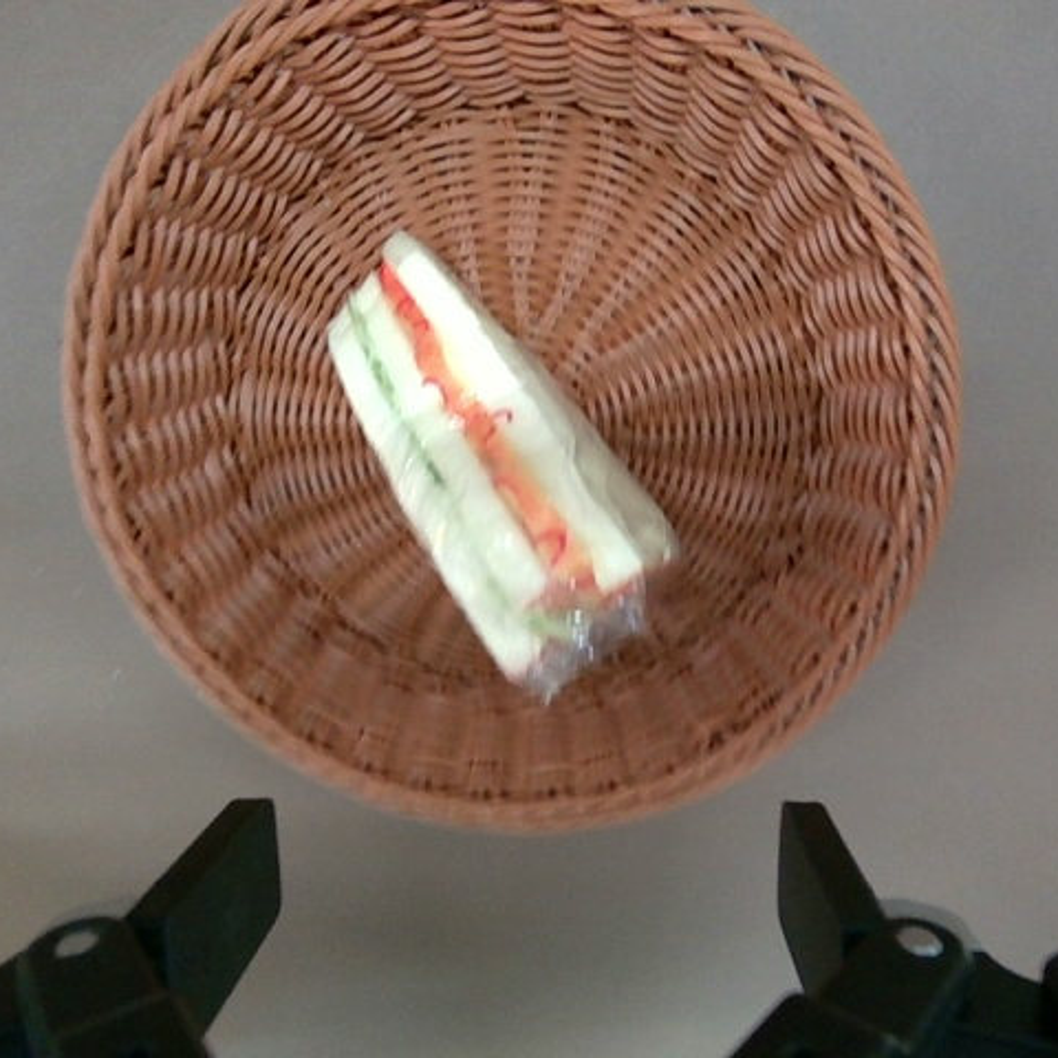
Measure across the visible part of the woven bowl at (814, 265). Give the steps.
Physical size ≈ 28.9 cm
Edges: (67, 414), (957, 414)
Size in the image = 957 - 67 = 890 px
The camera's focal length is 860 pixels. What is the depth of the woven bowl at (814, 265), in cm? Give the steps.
Depth = focal length · physical size / size in the image = 860 · 28.9 / 890 = 27.9 cm
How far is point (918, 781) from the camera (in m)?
0.379
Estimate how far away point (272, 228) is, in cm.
30.0
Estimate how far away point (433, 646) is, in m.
0.349
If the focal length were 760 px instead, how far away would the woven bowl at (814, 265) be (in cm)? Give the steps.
Depth = focal length · physical size / size in the image = 760 · 28.9 / 890 = 24.7 cm
